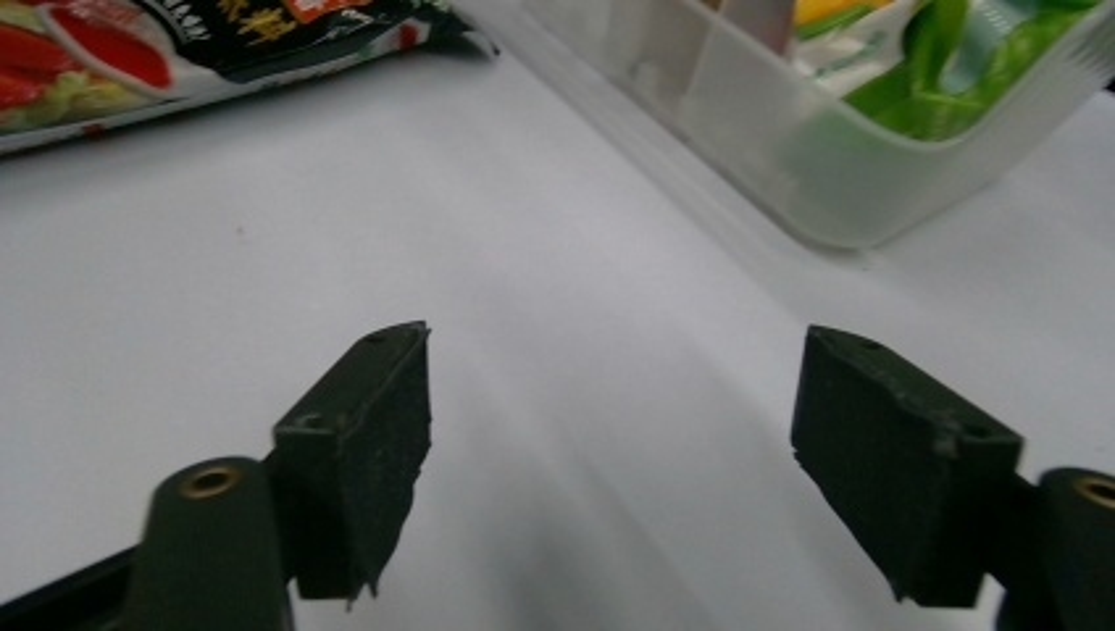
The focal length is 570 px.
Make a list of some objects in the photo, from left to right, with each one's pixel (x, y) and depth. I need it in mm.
- translucent plastic bin: [798, 151], 183 mm
- green plastic package: [961, 56], 143 mm

